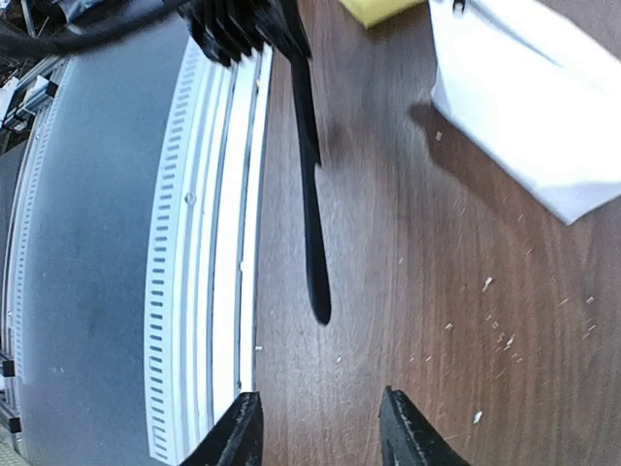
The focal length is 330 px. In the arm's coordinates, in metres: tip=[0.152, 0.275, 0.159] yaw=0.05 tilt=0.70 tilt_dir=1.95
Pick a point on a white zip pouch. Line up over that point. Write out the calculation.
White zip pouch: pixel (527, 84)
Where the gripper would land: (374, 348)
Offset right in the image ~ 0.117 m
Offset up in the image ~ 0.153 m
Image right, in the arm's axes = (cos(yaw), sin(yaw)) = (cos(0.05), sin(0.05)) = (0.999, 0.050)
Image up, in the arm's axes = (-sin(yaw), cos(yaw)) = (-0.050, 0.999)
Move = offset right * image right + offset up * image up = 0.117 * (0.999, 0.050) + 0.153 * (-0.050, 0.999) = (0.109, 0.159) m
New position = tip + move = (0.152, 0.275) + (0.109, 0.159) = (0.261, 0.434) m
Length of the move = sqrt(0.109**2 + 0.159**2) = 0.193 m
Lined up before moving (within 0.02 m)? 0.193 >= 0.02, so no
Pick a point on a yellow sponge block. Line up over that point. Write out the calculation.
Yellow sponge block: pixel (374, 15)
Where the gripper would land: (374, 348)
Offset right in the image ~ 0.027 m
Offset up in the image ~ 0.309 m
Image right, in the arm's axes = (cos(yaw), sin(yaw)) = (cos(0.05), sin(0.05)) = (0.999, 0.050)
Image up, in the arm's axes = (-sin(yaw), cos(yaw)) = (-0.050, 0.999)
Move = offset right * image right + offset up * image up = 0.027 * (0.999, 0.050) + 0.309 * (-0.050, 0.999) = (0.012, 0.310) m
New position = tip + move = (0.152, 0.275) + (0.012, 0.310) = (0.164, 0.585) m
Length of the move = sqrt(0.012**2 + 0.310**2) = 0.310 m
Lined up before moving (within 0.02 m)? 0.310 >= 0.02, so no
